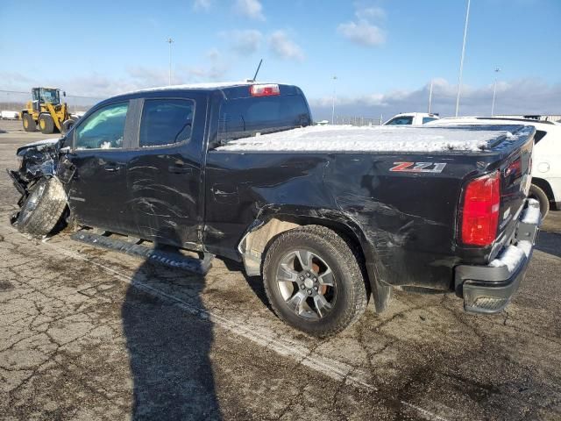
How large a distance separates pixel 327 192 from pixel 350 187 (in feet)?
0.58

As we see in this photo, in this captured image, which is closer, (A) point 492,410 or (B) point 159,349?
(A) point 492,410

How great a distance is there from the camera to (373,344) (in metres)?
3.11

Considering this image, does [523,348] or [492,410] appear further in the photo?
[523,348]

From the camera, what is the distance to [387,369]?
279 centimetres

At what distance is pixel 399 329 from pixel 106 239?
3.34 metres

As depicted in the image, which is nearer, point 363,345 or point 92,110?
point 363,345

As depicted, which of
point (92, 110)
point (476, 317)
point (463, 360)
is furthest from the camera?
point (92, 110)

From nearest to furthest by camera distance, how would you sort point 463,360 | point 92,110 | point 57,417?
point 57,417, point 463,360, point 92,110

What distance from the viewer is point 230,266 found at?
472 cm

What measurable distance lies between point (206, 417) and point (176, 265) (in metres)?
1.82

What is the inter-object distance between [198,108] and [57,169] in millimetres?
2477

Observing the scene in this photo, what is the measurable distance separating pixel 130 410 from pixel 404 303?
246cm

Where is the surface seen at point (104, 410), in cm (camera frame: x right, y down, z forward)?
(-100, 113, 239)

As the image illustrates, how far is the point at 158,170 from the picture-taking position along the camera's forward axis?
12.9 ft

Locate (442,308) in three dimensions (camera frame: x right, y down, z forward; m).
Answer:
(1.43, 0.86, 3.73)

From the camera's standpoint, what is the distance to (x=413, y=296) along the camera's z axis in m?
3.96

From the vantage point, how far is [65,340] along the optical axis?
3.11 meters

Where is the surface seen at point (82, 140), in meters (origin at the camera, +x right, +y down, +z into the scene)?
(-2.28, -0.80, 4.86)

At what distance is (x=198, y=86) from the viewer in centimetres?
414

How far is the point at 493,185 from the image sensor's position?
7.87 feet

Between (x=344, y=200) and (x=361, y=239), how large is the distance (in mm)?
287

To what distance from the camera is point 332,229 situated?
3.12m
